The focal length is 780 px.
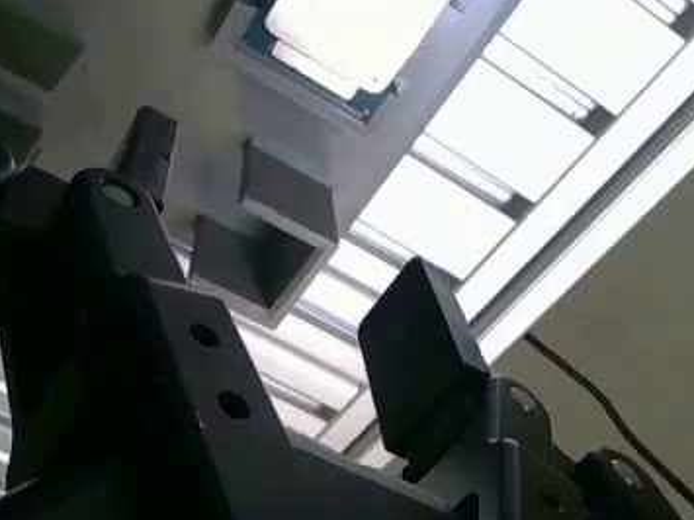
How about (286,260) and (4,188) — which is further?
(286,260)

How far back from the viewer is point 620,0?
0.248 meters

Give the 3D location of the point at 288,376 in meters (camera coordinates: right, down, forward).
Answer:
(-0.025, 0.048, 0.320)

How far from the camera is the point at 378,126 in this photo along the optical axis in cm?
25.2

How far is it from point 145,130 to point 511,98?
0.159m

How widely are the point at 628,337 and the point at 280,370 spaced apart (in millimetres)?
465

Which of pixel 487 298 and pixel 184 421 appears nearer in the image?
pixel 184 421

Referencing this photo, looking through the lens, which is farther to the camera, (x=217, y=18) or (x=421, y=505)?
(x=217, y=18)

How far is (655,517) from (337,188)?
0.174 metres

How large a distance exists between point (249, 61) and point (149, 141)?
4.09 inches

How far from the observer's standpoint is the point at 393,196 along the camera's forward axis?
0.278 m

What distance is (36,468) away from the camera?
86mm

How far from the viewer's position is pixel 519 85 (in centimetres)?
26.0

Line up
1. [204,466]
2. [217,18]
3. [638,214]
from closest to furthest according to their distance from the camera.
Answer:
[204,466]
[217,18]
[638,214]

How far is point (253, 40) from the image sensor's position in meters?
0.225

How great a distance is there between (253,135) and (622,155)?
12.8cm

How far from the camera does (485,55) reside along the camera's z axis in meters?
0.253

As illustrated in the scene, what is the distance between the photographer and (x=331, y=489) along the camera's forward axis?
84 millimetres

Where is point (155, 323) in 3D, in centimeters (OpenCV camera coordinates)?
(-2.1, 0.7, 8.2)

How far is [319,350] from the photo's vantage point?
31.5 centimetres

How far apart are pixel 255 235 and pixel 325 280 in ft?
0.122

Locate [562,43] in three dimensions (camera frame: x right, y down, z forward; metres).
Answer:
(0.068, -0.069, 0.254)

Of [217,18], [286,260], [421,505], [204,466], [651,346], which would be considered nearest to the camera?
[204,466]
